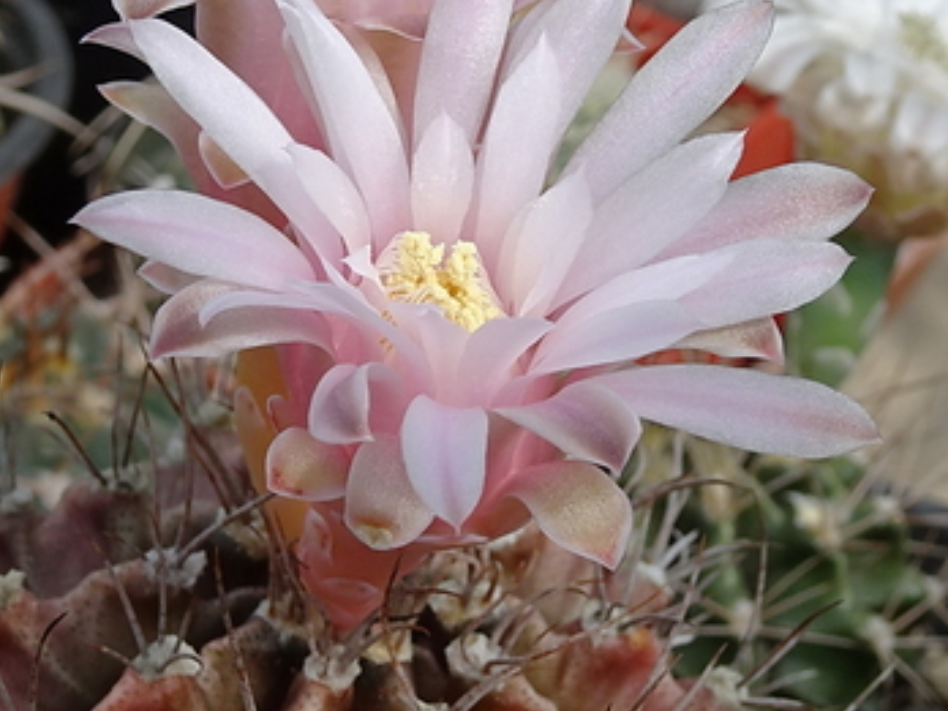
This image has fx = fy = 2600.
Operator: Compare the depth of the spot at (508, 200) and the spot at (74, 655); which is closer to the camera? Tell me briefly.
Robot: Closer: the spot at (508, 200)
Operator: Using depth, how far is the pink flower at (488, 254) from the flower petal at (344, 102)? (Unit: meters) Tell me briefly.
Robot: 0.014 m
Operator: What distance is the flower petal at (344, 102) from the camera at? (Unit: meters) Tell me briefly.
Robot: About 0.157 m.
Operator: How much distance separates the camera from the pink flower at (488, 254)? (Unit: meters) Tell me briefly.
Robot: It's about 0.164 m away.
